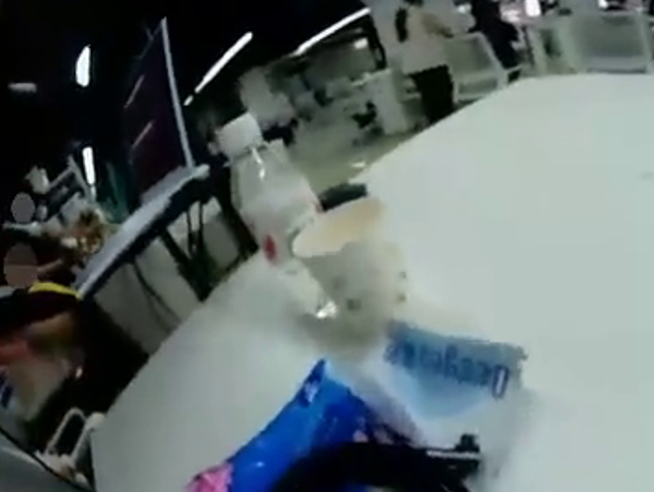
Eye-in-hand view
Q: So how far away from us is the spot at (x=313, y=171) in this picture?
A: 4.246 m
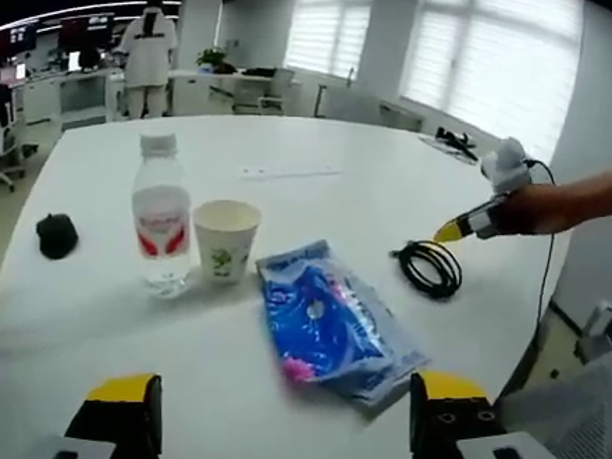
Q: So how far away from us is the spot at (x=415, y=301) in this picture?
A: 0.381 m
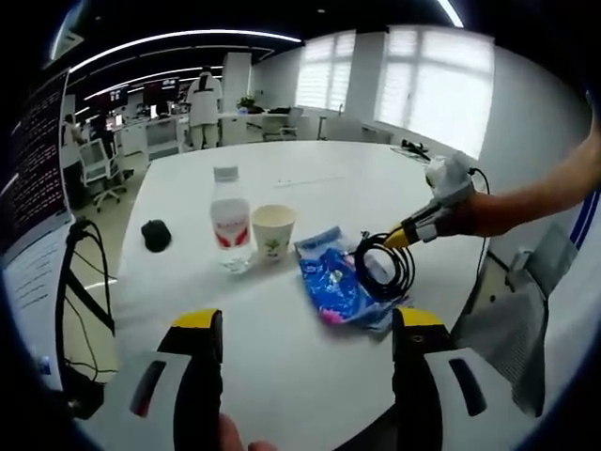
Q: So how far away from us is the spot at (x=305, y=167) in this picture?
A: 0.779 m
